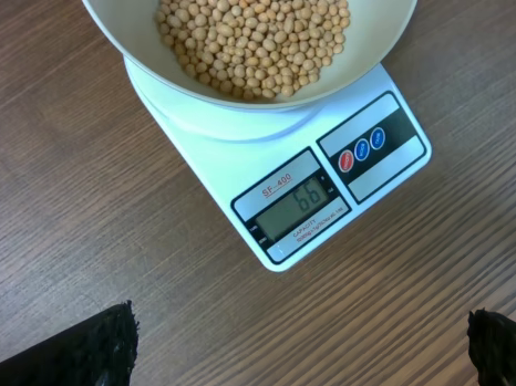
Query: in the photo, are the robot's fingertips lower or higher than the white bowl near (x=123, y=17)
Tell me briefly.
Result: In the photo, the robot's fingertips appear lower than the white bowl near (x=123, y=17).
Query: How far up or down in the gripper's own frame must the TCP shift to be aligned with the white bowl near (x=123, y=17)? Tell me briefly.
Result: Move 76 mm up.
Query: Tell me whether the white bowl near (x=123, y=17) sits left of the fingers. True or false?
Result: True.
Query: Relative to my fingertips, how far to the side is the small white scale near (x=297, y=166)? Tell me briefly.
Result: Something like 9 mm to the left.
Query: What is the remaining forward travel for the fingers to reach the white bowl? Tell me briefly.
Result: I'd say 132 mm.
